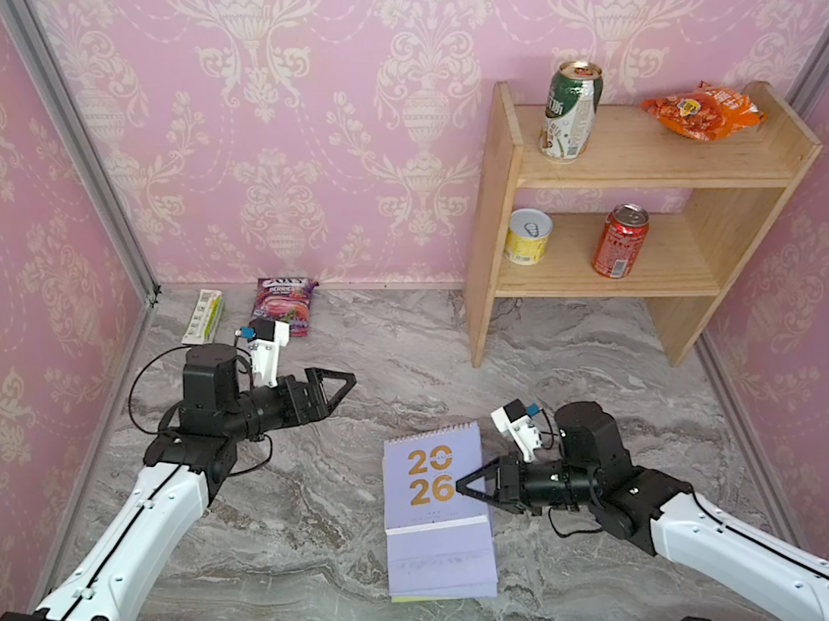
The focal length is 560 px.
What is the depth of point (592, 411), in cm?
66.2
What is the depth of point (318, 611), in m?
0.821
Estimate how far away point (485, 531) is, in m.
0.736
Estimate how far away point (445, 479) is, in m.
0.790
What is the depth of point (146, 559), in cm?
48.3
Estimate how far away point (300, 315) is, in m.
1.143
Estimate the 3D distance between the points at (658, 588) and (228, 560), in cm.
64.8
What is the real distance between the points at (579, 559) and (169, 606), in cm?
61.8
